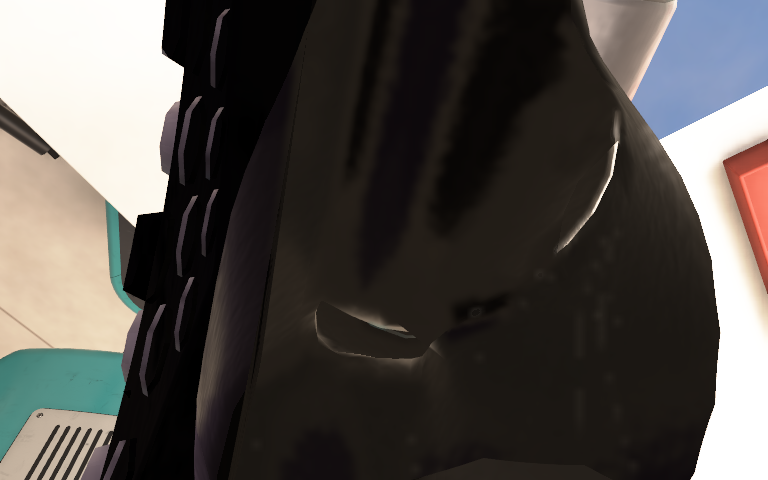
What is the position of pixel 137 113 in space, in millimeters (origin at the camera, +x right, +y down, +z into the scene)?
(-109, -56, 254)

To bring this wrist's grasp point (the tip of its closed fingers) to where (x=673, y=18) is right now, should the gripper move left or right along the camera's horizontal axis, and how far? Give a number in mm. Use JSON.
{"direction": "right", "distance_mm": 103}

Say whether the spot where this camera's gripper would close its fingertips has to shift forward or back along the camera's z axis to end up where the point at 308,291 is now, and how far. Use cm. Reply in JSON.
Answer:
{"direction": "back", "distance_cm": 12.2}

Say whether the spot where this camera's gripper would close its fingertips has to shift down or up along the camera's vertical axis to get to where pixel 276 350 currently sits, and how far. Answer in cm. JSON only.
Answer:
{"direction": "down", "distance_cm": 2.1}

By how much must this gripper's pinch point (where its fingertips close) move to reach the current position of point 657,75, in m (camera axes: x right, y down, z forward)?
(0.103, -0.048, 0.070)

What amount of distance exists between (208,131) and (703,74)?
241 millimetres

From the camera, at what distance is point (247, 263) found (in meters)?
0.022

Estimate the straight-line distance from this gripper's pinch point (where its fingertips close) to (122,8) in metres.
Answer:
0.153

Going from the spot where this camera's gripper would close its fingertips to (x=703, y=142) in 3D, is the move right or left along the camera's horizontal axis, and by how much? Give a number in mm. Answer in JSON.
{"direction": "right", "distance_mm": 143}

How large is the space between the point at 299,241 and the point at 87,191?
50.77 inches

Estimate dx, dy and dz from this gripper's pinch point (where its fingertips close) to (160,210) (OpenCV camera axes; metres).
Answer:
(-0.111, 0.001, 0.133)

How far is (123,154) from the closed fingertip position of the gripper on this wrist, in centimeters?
17.0

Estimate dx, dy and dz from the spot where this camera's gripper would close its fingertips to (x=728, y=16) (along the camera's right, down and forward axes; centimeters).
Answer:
(12.3, -6.5, 5.8)

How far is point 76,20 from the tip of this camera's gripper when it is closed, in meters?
0.168

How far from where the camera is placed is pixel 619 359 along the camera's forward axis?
0.068ft

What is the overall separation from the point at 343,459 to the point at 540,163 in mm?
14

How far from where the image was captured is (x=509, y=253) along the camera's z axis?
25 mm

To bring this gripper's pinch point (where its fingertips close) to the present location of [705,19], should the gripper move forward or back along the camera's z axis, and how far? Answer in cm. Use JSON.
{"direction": "forward", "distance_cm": 5.9}

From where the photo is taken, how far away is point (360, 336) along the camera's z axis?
1.26 inches

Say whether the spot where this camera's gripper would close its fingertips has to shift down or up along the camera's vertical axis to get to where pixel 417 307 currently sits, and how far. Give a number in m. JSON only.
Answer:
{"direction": "down", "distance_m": 0.018}
